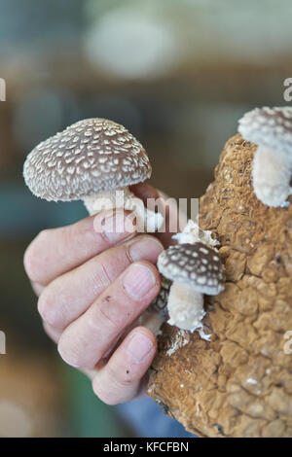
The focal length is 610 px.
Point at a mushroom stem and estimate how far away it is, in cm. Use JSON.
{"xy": [125, 203], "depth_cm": 27.0}
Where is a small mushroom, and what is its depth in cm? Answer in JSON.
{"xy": [91, 169], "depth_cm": 24.1}
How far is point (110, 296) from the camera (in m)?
0.261
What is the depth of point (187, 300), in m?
0.232
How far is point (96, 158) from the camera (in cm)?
24.2
